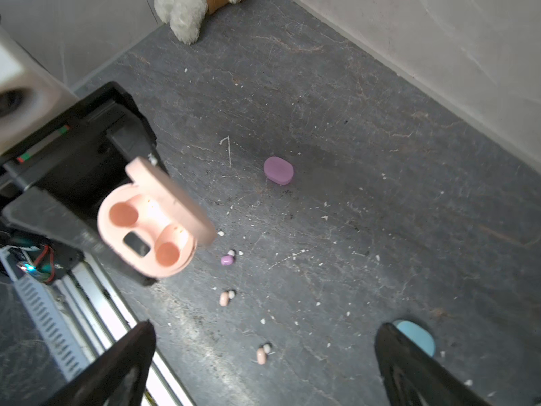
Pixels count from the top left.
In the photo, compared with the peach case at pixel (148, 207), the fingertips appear lower.
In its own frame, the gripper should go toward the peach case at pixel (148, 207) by 0.07 meters left and 0.02 meters up.
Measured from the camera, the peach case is 0.14 meters away.
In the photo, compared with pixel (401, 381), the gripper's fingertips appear higher.
